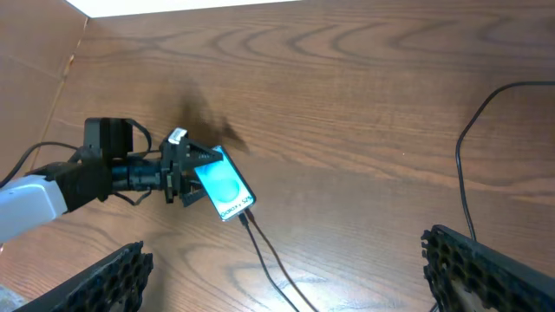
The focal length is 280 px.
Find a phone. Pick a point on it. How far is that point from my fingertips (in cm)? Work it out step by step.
Where the fingertips would meet: pixel (274, 258), depth ≈ 9.5 cm
Phone: pixel (231, 196), depth ≈ 48.2 cm
Ahead = object depth − fingertip depth = 48.2 − 9.5 = 38.7 cm
Right of the fingertips ≈ -7.3 cm
Down from the fingertips ≈ 3.6 cm
Straight-line distance = √(ahead² + right² + down²) = √(38.7² + (-7.3)² + 3.6²) = 39.5 cm
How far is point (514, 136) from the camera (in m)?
0.407
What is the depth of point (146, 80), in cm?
71.5
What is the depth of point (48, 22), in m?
0.801
